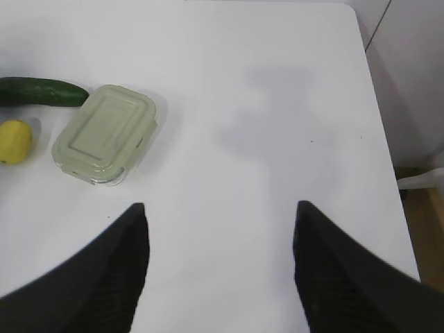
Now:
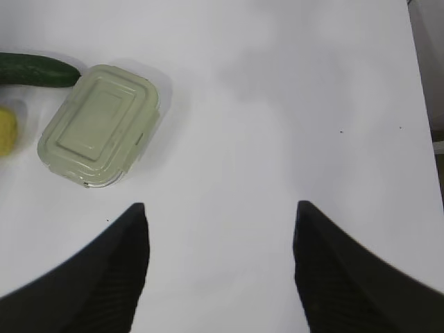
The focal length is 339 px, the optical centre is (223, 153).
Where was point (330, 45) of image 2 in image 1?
[301, 72]
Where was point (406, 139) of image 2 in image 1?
[369, 145]
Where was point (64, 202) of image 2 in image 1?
[71, 202]
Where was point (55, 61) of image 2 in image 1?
[69, 84]
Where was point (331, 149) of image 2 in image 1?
[305, 154]
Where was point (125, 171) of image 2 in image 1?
[127, 169]
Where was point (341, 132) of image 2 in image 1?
[313, 140]
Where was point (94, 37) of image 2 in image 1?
[101, 67]
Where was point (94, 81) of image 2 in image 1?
[102, 97]
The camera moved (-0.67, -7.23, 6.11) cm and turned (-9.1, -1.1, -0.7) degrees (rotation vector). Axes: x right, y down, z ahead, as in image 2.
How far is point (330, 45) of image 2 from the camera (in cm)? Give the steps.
Same point in image 1: (301, 72)
Lens distortion: small
Without the rotation = (301, 72) rotated by (9.1, 1.1, 0.7) degrees = (314, 13)
Parallax in y = 13 − 45 = -32 px
Pixels from centre = 13 − 153 = -140 px
Depth = (focal length × move down − pixels from centre × move ahead) / parallax = (339 × (-7.23) − (-140) × 6.11) / (-32) = (-2450.97 − (-855.4)) / (-32) = -1595.57 / (-32) = 49.9 cm
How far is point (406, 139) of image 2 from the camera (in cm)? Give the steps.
Same point in image 1: (369, 145)
Lens distortion: small
Without the rotation = (369, 145) rotated by (9.1, 1.1, 0.7) degrees = (380, 92)
Parallax in y = 92 − 139 = -47 px
Pixels from centre = 92 − 153 = -61 px
Depth = (focal length × move down − pixels from centre × move ahead) / parallax = (339 × (-7.23) − (-61) × 6.11) / (-47) = (-2450.97 − (-372.71)) / (-47) = -2078.26 / (-47) = 44.2 cm
